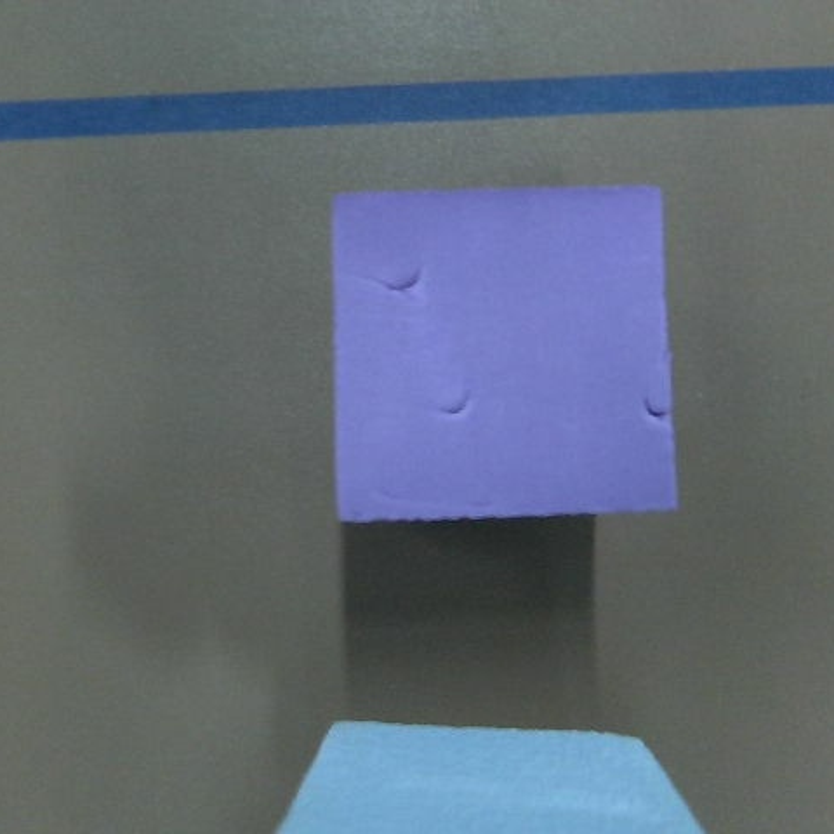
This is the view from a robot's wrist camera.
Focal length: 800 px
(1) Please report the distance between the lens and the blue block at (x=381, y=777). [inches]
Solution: Roughly 4.9in from the viewpoint.
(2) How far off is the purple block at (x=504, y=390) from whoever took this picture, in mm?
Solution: Its depth is about 144mm.
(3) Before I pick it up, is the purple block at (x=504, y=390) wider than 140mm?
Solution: No.
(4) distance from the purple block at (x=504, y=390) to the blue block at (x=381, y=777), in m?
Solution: Around 0.067m.
